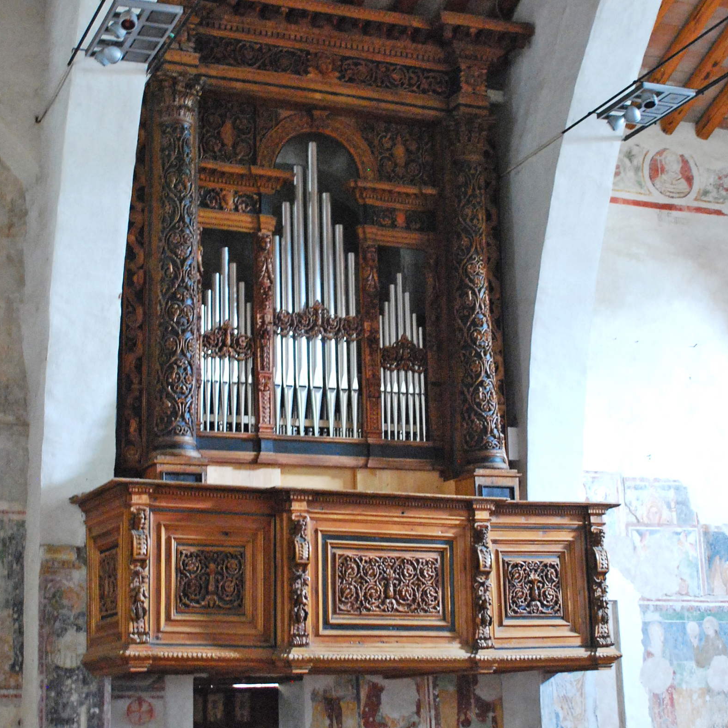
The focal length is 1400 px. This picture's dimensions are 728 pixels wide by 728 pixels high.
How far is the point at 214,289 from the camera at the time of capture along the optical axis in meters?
9.40

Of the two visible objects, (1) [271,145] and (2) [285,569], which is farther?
(1) [271,145]

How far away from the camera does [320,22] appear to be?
9.81 metres

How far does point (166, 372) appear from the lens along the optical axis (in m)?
8.77

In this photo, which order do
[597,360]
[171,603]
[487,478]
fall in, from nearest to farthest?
[171,603], [487,478], [597,360]

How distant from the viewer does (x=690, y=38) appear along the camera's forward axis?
36.2 feet

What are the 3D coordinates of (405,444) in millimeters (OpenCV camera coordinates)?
(286, 554, 9654)

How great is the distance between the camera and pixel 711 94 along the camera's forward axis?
11.7 m

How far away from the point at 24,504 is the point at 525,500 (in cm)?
332

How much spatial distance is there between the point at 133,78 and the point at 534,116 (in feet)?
9.90

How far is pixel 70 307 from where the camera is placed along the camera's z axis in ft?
28.1

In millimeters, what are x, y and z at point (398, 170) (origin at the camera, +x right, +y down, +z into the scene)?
(249, -1411, 10192)

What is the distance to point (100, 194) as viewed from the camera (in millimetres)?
8607

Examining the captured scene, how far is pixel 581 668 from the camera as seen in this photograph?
352 inches

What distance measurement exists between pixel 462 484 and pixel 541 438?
28.5 inches

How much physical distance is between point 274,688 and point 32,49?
4677 mm

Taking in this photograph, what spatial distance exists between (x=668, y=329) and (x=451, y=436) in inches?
101

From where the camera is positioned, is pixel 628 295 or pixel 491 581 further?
pixel 628 295

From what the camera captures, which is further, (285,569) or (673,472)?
(673,472)

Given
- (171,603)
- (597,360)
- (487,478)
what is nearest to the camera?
(171,603)

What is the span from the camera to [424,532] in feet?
28.2

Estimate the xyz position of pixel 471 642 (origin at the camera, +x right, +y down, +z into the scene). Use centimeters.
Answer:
(66, 170, 858)

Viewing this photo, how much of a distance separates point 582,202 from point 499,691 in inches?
136
